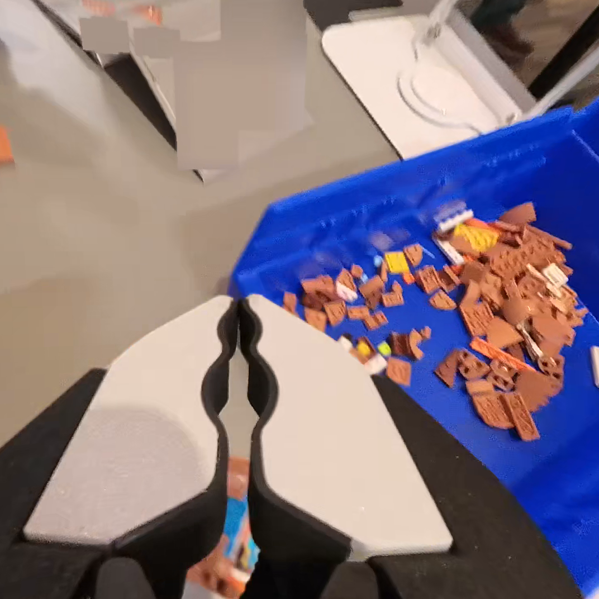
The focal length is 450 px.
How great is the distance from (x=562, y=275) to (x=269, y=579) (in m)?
0.312

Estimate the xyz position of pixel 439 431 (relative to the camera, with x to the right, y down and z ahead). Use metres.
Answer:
(0.025, 0.025, 0.086)

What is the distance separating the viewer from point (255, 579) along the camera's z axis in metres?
0.226

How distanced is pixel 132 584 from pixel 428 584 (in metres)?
0.039

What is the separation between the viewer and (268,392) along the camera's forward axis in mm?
92

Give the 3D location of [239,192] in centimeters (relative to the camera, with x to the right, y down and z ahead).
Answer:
(-5.0, -8.2, 35.8)

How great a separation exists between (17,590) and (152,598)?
0.057 ft

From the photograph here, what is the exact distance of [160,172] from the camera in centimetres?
34.4

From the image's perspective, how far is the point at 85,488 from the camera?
65 millimetres

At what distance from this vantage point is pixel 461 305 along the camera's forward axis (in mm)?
358

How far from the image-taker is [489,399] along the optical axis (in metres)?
0.327

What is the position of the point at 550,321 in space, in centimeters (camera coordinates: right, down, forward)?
(18.0, 1.9, 35.9)

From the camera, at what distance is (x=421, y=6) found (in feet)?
1.827

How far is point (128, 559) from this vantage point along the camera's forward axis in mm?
56

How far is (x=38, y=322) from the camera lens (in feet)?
0.862
